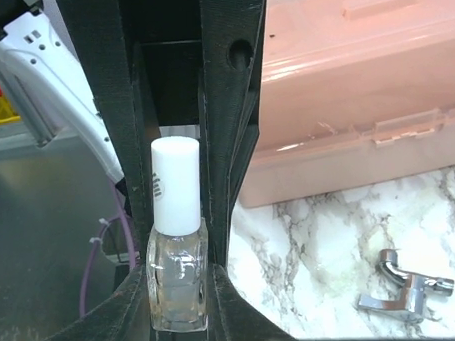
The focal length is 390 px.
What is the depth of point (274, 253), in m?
0.52
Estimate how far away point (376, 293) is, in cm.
45.8
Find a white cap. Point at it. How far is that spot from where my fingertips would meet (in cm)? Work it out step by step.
Where the fingertips would meet: at (181, 273), depth ≈ 14.9 cm
White cap: at (176, 153), depth ≈ 12.1 cm
Forward = object depth - fingertip depth = 12.1 - 14.9 = -2.8 cm
Right of the fingertips ≈ 0.0 cm
Down from the fingertips ≈ -4.1 cm
Distance = √(forward² + right² + down²) = √((-2.8)² + 0.0² + (-4.1)²) = 5.0 cm
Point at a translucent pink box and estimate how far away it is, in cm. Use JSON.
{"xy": [389, 74], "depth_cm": 40.7}
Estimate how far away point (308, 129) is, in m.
0.45
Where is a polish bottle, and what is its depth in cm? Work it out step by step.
Location: (178, 243)
Edges: (175, 331), (178, 137)
Size in the image = √((178 - 175)² + (331 - 137)²) = 194 px
Actual size ≈ 6.7 cm
Distance = focal length · actual size / size in the image = 390 · 6.7 / 194 = 13.5 cm
